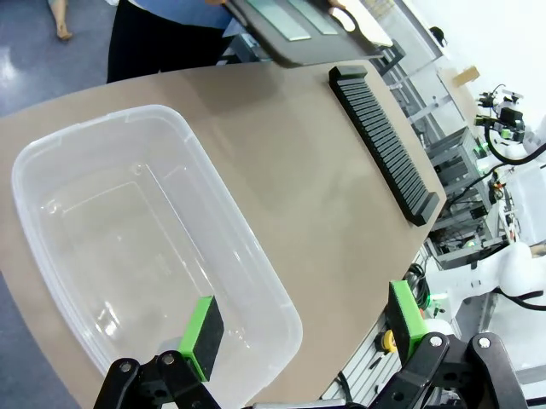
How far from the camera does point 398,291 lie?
12.2 centimetres

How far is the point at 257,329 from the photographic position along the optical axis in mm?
401

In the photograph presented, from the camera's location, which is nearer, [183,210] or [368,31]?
[183,210]

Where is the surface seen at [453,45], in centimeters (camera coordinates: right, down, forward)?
(232.2, -210.9, 311.7)

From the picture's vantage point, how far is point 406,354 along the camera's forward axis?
0.097m

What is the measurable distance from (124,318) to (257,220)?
0.828 feet

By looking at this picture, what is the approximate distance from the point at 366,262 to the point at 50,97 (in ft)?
5.005

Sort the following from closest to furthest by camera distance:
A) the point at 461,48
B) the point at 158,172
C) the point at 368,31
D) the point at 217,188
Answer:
1. the point at 217,188
2. the point at 158,172
3. the point at 368,31
4. the point at 461,48

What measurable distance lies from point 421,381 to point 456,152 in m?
2.661

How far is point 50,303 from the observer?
10.80 inches

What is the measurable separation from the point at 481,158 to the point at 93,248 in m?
2.970

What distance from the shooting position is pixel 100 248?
0.333 metres

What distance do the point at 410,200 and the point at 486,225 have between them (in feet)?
7.531

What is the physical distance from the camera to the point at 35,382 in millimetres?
802

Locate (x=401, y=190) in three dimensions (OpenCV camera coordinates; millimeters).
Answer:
(342, -50, 779)

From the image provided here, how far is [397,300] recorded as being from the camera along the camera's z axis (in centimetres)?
11.7

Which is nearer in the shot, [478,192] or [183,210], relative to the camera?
[183,210]

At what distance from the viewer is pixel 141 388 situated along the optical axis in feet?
0.288

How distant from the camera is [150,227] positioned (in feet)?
1.251

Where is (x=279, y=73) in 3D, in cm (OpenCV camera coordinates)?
(1.4, -30.9, 66.1)

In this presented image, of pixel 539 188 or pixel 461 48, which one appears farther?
pixel 461 48

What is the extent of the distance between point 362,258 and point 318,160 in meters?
0.224

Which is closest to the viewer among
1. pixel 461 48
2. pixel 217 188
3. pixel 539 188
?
pixel 217 188
